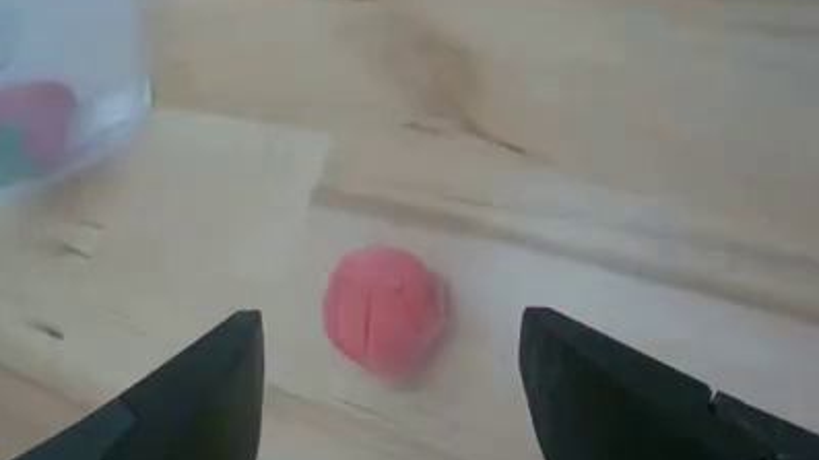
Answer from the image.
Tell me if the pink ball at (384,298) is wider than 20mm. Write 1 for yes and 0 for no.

1

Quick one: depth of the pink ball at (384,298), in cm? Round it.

Roughly 16cm from the viewpoint.

